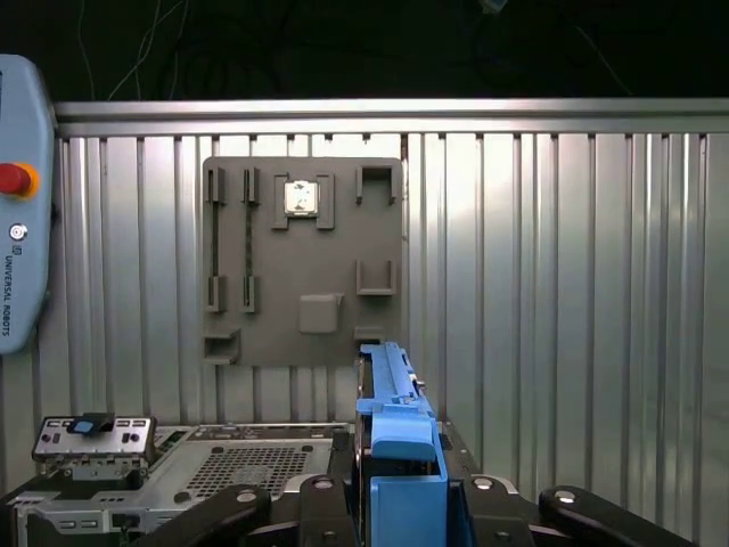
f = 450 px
**Question:** At which pixel can you see the grey fixture plate, and how far away, in centimetres?
**Answer:** x=301, y=261, 47 centimeters

**Question:** Give the pixel coordinates of a teach pendant.
**Answer:** x=17, y=229

